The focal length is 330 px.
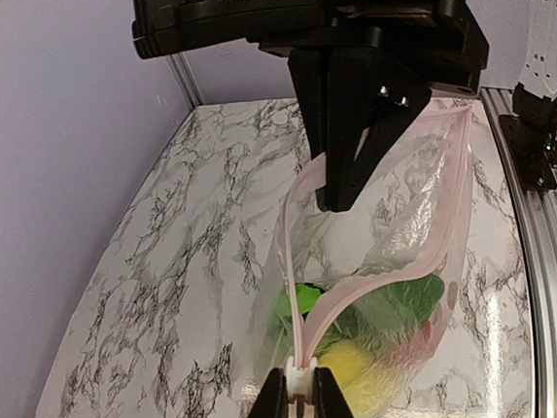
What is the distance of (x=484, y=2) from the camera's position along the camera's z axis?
47.0cm

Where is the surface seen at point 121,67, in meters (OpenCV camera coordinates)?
(-0.338, -0.300, 0.605)

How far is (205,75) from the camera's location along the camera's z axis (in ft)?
2.59

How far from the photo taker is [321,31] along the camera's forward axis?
0.12 m

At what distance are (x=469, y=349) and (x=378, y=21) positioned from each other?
0.36 m

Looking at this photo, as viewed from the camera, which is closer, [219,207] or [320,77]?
[320,77]

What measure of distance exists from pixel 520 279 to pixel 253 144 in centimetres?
53.3

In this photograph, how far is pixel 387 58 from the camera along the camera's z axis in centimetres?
11.6

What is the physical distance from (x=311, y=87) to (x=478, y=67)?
7.9 centimetres

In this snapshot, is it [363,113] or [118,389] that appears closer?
[363,113]

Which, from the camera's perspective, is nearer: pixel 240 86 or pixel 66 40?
pixel 66 40

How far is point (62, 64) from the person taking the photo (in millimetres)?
467

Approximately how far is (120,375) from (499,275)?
0.55 metres

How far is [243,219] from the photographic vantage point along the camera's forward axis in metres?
0.53

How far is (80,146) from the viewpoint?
1.743 feet

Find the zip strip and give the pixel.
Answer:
(294, 282)

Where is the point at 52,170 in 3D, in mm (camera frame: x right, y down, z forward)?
(-395, -67, 477)

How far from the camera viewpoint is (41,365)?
1.403ft
